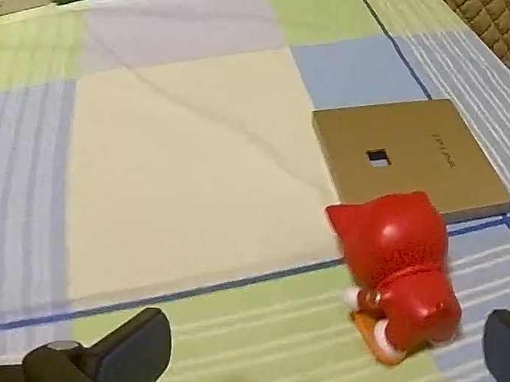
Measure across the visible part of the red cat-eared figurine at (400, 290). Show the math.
Real size ≈ 6.6 cm
Edge pixels: (381, 197), (412, 350)
Size in pixels = √((412 − 381)² + (350 − 197)²) = 156 px
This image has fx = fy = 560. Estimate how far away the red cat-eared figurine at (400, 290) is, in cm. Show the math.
Distance from the camera = focal length × real size ÷ size in pixels = 560 × 6.6 ÷ 156 = 23.7 cm
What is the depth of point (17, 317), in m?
0.215
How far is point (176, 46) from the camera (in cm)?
36.3
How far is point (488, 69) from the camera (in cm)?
38.4
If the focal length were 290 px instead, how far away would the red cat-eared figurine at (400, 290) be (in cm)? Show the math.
Distance from the camera = focal length × real size ÷ size in pixels = 290 × 6.6 ÷ 156 = 12.3 cm
